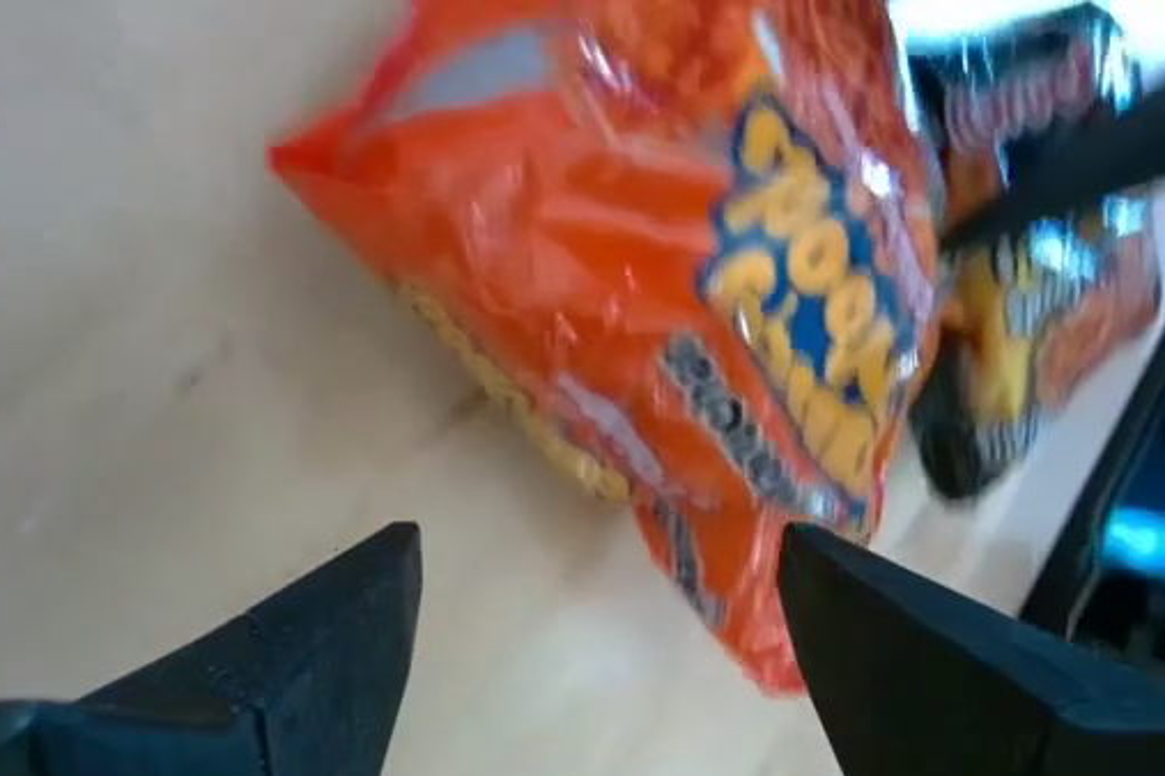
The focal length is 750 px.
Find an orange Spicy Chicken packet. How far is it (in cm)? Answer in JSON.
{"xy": [621, 175], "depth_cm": 10.8}
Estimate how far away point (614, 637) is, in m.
0.166
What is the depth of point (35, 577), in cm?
10.2
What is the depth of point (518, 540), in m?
0.148
